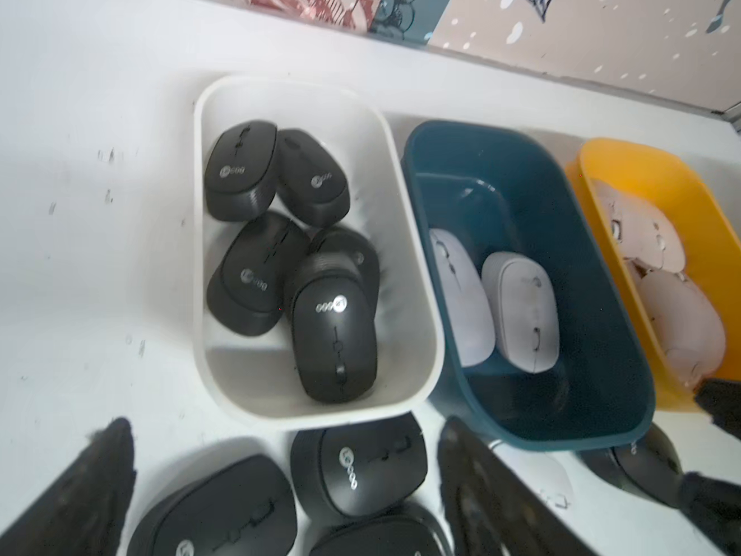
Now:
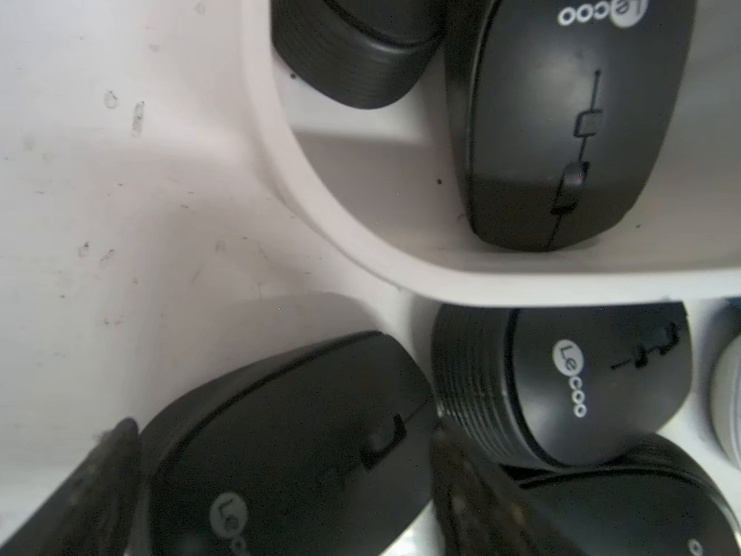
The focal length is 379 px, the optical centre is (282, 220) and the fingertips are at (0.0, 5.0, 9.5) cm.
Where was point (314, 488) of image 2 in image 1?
[226, 538]
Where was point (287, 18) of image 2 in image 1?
[214, 299]
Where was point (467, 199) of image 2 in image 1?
[301, 380]
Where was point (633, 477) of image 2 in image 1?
[389, 522]
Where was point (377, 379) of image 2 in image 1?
[259, 480]
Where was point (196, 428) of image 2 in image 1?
[169, 512]
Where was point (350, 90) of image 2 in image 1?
[246, 329]
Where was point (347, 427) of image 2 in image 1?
[243, 506]
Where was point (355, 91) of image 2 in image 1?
[248, 329]
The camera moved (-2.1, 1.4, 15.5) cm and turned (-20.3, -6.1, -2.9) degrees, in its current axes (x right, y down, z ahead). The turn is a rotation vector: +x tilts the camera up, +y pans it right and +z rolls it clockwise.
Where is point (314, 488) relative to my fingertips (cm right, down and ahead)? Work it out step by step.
Match in image 1: (226, 538)
Lens distortion: small, but non-square pixels can throw off triangulation
Depth ≈ 9.9 cm
Right of the camera ≈ 0.8 cm
Down from the camera ≈ 6.6 cm
Offset = (right, down, depth) - fingertips = (0.8, 6.6, 9.9) - (0.0, 5.0, 9.5) = (0.8, 1.6, 0.4) cm
Between the fingers? maybe
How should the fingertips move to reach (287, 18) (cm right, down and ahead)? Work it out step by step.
Match in image 1: (214, 299)
Lens distortion: small, but non-square pixels can throw off triangulation
Depth ≈ 11.7 cm
Right of the camera ≈ 0.2 cm
Down from the camera ≈ -5.8 cm
Offset = (right, down, depth) - fingertips = (0.2, -5.8, 11.7) - (0.0, 5.0, 9.5) = (0.2, -10.8, 2.2) cm
Between the fingers? no
